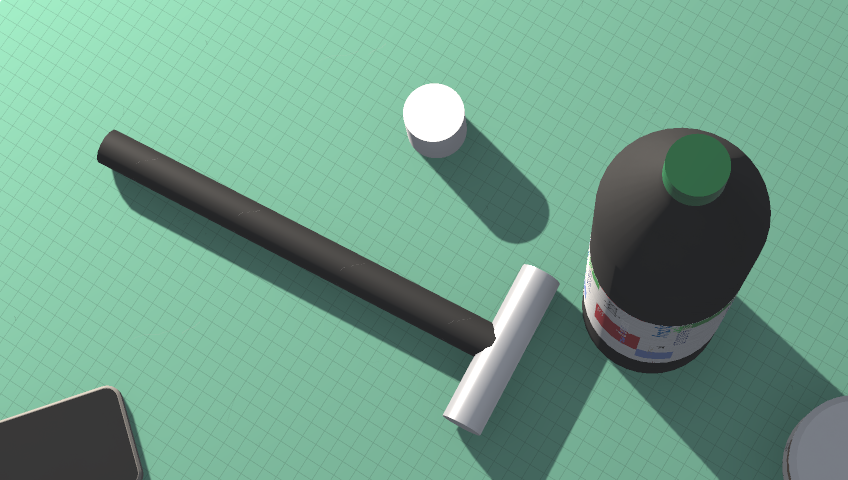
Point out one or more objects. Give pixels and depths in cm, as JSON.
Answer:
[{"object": "hammer", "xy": [359, 276], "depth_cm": 101.3}, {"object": "bottle", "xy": [671, 246], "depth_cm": 76.1}]

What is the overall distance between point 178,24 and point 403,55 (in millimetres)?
158

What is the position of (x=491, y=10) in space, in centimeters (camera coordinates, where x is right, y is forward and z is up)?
(4.6, 107.9, 15.7)

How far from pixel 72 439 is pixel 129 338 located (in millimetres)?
75

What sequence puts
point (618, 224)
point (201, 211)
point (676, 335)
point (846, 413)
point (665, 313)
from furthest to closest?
point (201, 211)
point (846, 413)
point (676, 335)
point (665, 313)
point (618, 224)

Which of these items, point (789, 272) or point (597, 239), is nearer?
point (597, 239)

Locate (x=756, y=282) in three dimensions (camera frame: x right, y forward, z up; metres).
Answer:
(0.215, 1.020, -0.027)

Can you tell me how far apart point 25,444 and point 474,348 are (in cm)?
29.6

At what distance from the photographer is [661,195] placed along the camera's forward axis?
0.745m

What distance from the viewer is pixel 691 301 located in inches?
31.46

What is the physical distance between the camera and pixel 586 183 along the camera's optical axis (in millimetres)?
1044

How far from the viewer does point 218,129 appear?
1071mm

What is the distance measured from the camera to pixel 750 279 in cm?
102.1

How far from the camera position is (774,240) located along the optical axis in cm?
102.6

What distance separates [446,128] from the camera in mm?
1023

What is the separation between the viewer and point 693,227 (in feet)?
2.456

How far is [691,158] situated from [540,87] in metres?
0.351
